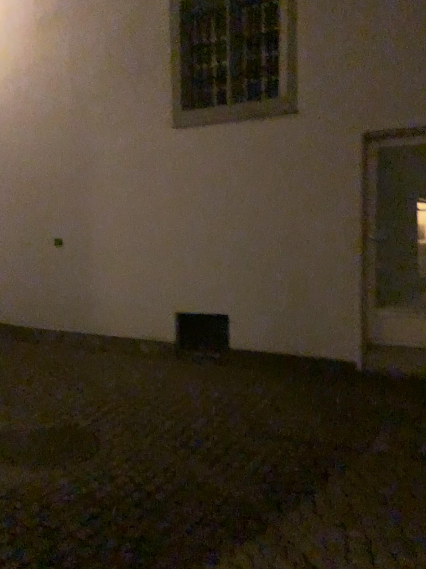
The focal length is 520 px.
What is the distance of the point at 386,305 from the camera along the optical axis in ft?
15.4

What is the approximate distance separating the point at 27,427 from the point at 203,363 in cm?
174

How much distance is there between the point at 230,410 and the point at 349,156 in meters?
2.37

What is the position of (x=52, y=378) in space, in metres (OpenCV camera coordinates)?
(-1.48, 0.86, 4.77)

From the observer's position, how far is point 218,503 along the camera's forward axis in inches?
110

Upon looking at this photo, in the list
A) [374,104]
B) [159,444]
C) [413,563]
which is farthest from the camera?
[374,104]

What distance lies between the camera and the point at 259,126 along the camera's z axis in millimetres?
4800

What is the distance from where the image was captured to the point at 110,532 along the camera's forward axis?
249 cm

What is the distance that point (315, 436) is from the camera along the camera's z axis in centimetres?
354

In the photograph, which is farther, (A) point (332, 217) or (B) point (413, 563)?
(A) point (332, 217)

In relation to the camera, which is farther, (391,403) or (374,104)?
(374,104)

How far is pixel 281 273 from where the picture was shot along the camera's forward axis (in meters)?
4.82

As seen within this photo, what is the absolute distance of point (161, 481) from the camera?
305 cm

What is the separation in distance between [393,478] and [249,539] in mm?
1029

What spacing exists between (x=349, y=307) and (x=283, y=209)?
3.48ft

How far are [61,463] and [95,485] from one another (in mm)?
400

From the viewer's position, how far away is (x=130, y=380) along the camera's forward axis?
470 centimetres

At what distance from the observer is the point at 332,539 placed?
2.47 meters

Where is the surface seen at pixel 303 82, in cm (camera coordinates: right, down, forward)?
(80, -178, 460)

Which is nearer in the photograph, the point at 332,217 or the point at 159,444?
the point at 159,444

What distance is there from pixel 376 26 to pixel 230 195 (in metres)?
1.86

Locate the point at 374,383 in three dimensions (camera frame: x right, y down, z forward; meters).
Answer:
(1.37, 0.84, 4.40)

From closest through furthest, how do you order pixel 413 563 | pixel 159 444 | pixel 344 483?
pixel 413 563, pixel 344 483, pixel 159 444
